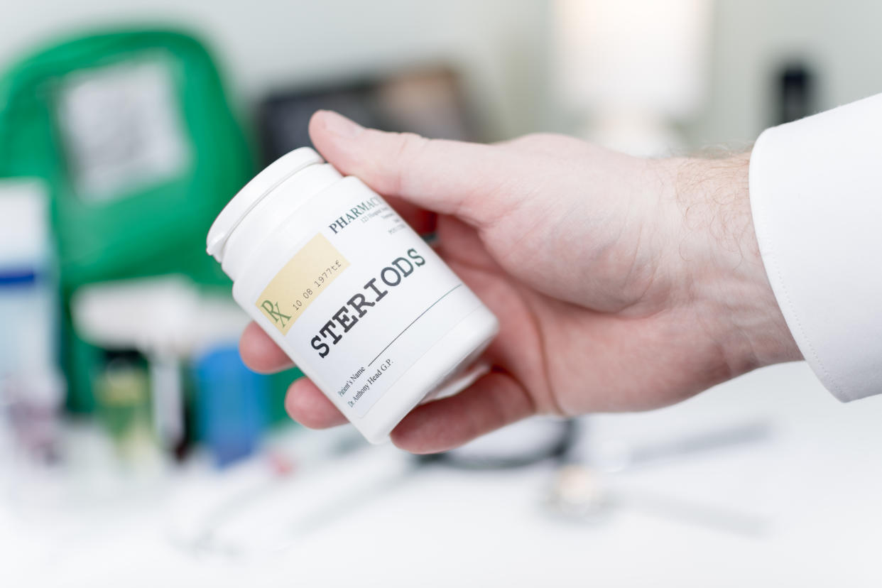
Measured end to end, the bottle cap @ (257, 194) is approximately 1.6 inches.
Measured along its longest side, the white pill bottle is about 3.2 inches.
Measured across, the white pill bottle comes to 2.0 inches.
